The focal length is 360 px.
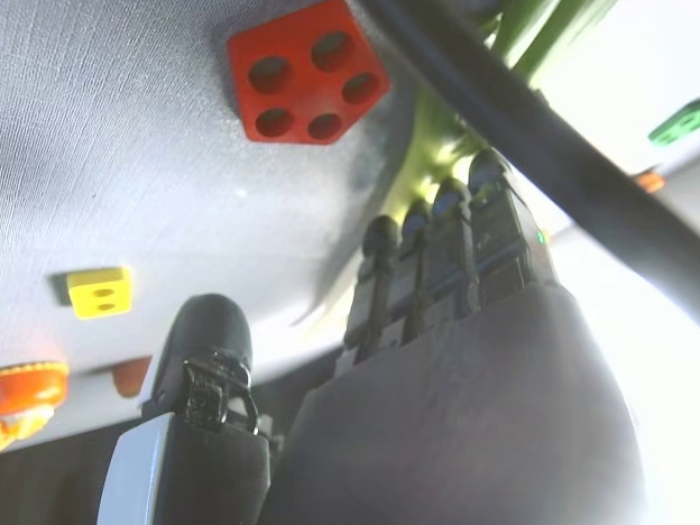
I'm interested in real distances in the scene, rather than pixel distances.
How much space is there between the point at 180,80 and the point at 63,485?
0.73m

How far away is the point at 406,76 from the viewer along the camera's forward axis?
0.429 feet

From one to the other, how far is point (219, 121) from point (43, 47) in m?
0.05

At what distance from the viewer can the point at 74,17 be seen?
83 millimetres

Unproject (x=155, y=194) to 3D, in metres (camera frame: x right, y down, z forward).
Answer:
(-0.075, -0.026, 0.146)

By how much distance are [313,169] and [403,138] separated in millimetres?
43

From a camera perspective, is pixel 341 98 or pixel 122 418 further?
pixel 122 418

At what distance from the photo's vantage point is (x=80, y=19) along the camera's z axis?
3.31 inches

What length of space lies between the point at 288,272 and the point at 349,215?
75 millimetres

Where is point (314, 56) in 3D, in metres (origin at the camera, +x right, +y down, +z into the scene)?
(-0.010, -0.061, 0.111)

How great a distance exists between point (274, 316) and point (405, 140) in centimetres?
25.1

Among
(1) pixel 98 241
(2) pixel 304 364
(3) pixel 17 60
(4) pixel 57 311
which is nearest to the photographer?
(3) pixel 17 60

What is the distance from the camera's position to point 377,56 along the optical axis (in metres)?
0.12

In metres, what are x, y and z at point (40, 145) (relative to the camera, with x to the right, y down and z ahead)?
(-0.090, -0.034, 0.109)

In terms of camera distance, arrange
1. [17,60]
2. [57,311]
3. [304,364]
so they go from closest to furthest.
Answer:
1. [17,60]
2. [57,311]
3. [304,364]

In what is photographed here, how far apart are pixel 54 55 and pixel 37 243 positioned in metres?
0.09

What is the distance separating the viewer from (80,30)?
0.09 meters

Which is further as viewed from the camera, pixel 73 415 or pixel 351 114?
pixel 73 415

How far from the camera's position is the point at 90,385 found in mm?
363

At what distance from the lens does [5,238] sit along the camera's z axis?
139 mm

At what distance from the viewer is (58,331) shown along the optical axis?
228 mm

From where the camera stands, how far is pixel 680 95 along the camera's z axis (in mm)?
221

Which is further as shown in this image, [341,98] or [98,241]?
[98,241]
